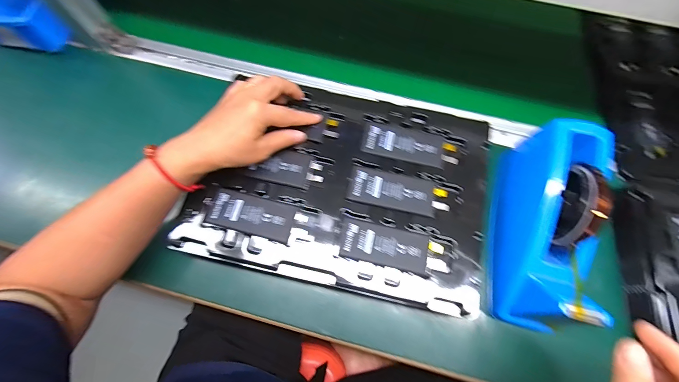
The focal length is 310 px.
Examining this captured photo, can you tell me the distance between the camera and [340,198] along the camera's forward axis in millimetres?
345

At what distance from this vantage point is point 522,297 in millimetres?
326

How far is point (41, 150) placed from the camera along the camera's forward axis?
2.287 ft

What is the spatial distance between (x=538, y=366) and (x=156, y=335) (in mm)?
516

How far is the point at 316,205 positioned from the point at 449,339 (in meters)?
0.216

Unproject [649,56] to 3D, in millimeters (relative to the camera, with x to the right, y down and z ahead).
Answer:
(483, -210, 477)

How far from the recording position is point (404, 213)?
34.3cm

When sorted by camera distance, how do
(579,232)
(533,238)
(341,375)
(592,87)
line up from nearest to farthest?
(579,232)
(533,238)
(592,87)
(341,375)

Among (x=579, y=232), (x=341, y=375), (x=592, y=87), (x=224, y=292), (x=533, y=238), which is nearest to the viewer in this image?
(x=579, y=232)

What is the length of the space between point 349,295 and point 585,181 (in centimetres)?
26.6

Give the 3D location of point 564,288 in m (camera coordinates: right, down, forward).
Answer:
(0.222, 0.096, 0.303)

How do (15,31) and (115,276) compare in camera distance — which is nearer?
(115,276)

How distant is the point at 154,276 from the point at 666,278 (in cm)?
57.7

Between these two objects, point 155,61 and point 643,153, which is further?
point 155,61

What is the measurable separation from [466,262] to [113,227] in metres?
0.362

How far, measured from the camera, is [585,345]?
311 millimetres

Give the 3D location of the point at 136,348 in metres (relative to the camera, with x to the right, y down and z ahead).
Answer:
(-0.293, 0.228, 0.443)

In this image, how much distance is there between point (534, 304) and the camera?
0.320 metres

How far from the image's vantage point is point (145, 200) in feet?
1.040

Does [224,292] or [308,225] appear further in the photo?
[224,292]

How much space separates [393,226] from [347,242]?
0.054 metres

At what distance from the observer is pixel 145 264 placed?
358 mm

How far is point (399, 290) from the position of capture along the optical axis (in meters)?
0.318
